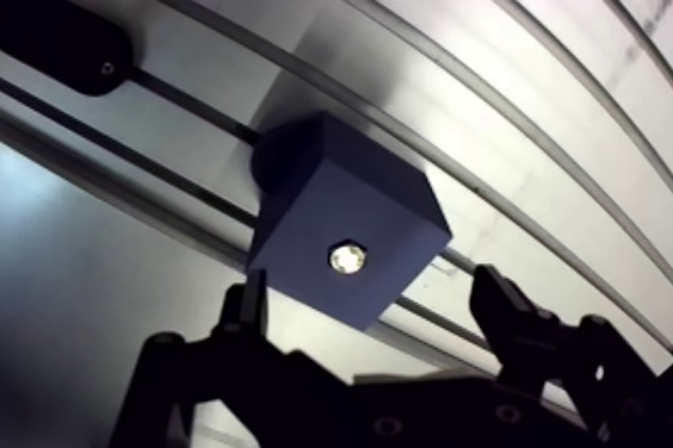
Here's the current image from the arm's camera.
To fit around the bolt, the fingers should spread 0.018 metres.
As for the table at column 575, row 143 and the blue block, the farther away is the table.
